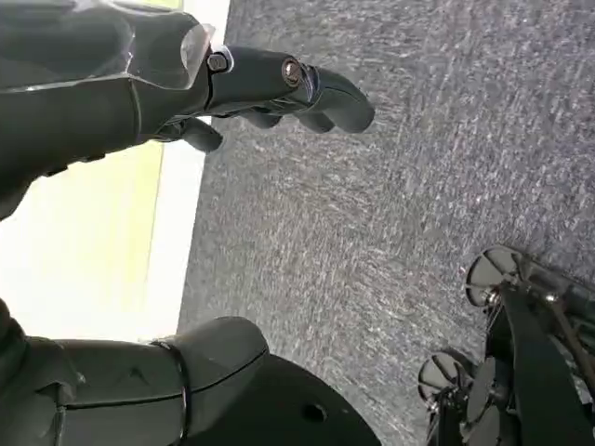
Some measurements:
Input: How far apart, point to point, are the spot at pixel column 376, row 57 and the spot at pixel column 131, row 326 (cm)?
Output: 78.8
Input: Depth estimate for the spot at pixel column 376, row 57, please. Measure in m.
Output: 0.516
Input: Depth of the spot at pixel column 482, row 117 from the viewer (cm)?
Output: 44.0
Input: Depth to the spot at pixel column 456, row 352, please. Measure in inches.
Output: 20.1
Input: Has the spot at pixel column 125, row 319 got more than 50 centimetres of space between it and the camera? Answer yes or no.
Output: yes
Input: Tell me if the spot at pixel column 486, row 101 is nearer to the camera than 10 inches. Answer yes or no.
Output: no
